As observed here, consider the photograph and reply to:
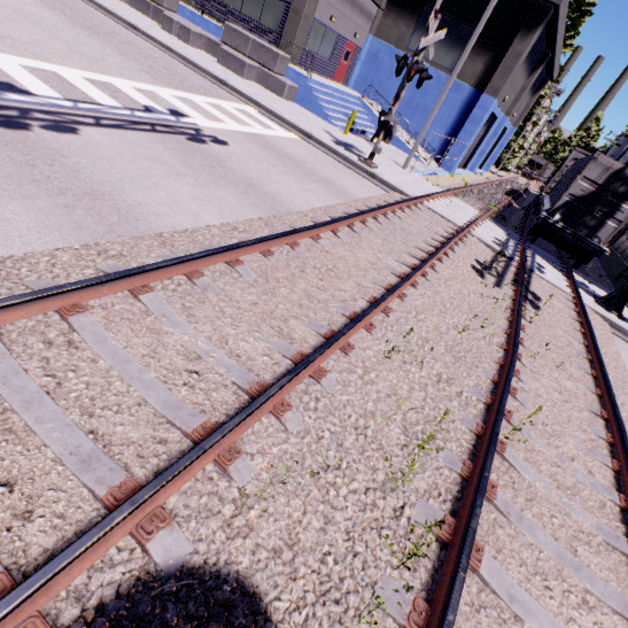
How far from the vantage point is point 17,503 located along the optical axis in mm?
2373

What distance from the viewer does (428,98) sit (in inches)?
1009

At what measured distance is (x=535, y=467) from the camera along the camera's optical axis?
4.74 metres

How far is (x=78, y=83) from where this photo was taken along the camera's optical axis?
31.0 feet

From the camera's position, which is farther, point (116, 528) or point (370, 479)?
point (370, 479)

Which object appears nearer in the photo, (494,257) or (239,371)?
(239,371)

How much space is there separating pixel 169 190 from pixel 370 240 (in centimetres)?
444

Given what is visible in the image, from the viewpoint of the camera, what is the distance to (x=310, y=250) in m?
6.98

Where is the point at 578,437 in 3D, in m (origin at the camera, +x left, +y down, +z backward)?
(-4.28, 2.01, -5.76)

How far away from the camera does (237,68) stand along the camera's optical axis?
63.3 feet

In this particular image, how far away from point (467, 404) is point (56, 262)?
5.55m

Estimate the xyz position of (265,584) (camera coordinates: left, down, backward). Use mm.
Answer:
(336, 1917, -2591)

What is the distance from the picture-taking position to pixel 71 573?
213 centimetres

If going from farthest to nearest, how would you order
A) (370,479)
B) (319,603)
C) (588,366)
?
1. (588,366)
2. (370,479)
3. (319,603)

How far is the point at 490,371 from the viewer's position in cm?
626

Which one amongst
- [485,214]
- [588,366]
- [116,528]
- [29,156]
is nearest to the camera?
[116,528]

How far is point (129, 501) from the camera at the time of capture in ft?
7.82

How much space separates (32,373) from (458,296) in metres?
7.84

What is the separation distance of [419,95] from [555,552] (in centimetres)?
2891

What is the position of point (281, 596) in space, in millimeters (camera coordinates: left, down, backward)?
(223, 2004, -2593)

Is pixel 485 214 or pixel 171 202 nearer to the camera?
pixel 171 202

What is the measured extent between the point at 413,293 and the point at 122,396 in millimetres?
5661

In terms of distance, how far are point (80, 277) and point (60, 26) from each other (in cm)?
1441
